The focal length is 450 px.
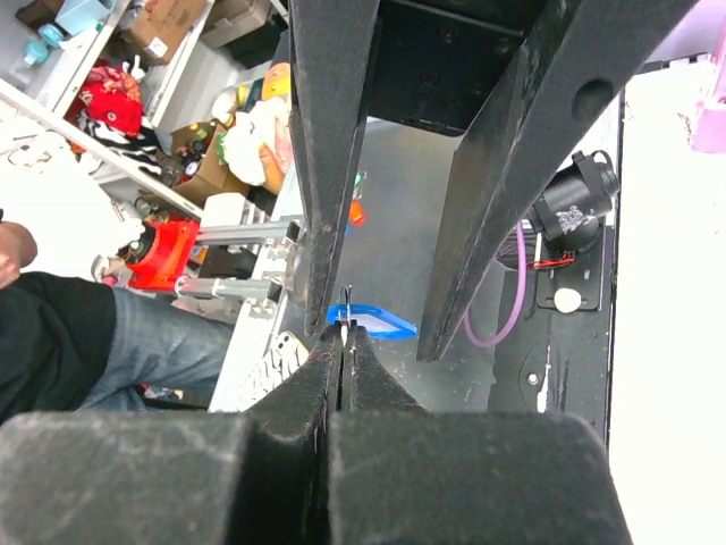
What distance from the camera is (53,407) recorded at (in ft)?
2.861

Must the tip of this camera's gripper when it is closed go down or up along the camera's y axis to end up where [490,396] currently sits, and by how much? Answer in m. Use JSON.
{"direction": "down", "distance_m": 0.124}

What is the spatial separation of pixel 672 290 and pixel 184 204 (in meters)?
1.960

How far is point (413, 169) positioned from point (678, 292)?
0.415m

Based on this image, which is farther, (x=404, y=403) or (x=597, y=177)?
(x=597, y=177)

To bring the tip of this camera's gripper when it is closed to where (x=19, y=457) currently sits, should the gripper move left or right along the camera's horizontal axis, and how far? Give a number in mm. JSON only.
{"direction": "left", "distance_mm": 19}

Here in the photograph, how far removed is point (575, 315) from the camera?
51.3cm

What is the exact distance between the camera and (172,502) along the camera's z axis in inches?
1.19

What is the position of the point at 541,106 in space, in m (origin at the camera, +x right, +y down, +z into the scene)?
(0.037, -0.036, 0.093)

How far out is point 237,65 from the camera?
110.61 inches

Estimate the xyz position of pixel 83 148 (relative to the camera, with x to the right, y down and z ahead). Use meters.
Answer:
(-1.165, -0.522, 1.816)

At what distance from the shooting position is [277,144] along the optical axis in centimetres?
198.4

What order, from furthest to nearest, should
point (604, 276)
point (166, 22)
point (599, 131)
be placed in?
point (166, 22)
point (599, 131)
point (604, 276)

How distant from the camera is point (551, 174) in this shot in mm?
102

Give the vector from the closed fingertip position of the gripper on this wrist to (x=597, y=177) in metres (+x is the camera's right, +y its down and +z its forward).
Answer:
(0.225, -0.112, 0.270)

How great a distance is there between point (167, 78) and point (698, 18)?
6.495ft

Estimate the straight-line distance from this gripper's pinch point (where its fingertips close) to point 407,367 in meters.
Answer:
0.464

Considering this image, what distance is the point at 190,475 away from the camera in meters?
0.031

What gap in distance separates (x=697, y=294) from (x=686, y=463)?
0.169m

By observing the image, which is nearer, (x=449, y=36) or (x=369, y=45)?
(x=369, y=45)

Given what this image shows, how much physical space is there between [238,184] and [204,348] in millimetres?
1235

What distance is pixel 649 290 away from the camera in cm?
48.5

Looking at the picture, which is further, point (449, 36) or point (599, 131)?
point (599, 131)

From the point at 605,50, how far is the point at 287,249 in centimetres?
74.9

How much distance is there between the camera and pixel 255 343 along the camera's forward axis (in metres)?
0.764

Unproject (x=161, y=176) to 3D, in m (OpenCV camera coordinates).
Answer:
(-0.911, -0.438, 1.974)

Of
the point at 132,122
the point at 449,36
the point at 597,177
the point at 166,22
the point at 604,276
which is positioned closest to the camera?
the point at 449,36
